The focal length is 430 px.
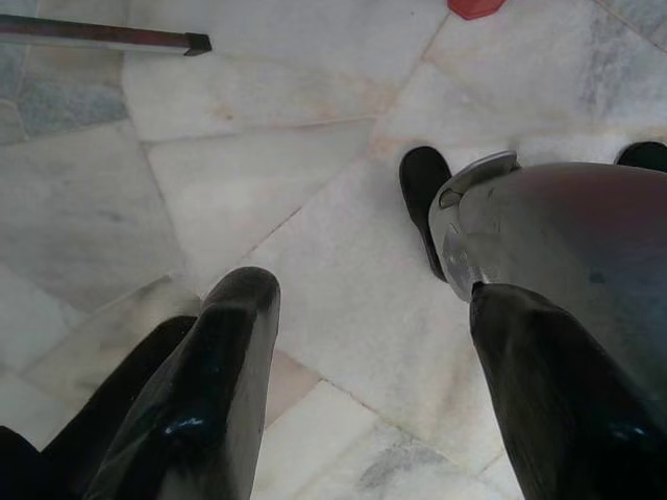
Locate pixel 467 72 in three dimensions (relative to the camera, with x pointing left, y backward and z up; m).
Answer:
(-0.181, -0.579, 0.240)

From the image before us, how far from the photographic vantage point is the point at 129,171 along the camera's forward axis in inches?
25.96

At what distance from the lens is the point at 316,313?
2.157ft

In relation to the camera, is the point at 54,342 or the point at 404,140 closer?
the point at 404,140

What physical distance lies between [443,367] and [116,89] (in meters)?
0.65

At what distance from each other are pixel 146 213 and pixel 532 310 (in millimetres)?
680

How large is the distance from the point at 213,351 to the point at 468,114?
0.59 metres

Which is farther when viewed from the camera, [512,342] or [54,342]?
[54,342]

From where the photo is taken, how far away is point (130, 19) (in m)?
0.62

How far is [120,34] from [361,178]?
349mm

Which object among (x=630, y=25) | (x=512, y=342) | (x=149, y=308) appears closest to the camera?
(x=512, y=342)

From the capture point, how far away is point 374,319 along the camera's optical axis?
646mm

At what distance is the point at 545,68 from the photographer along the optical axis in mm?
574

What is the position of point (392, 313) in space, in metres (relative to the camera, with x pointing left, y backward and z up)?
(-0.086, -0.640, -0.098)

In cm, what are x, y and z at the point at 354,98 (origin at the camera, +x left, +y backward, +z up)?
(-2.8, -59.9, 21.1)

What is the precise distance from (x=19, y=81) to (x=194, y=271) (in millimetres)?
396

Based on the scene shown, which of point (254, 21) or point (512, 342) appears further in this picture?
point (254, 21)

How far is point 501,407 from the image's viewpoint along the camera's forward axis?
0.09 meters

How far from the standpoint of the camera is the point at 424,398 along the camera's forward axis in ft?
2.15

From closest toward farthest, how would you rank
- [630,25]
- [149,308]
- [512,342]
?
[512,342], [630,25], [149,308]

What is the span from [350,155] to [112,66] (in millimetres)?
380

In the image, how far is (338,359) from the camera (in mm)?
665

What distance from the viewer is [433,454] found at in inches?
26.53
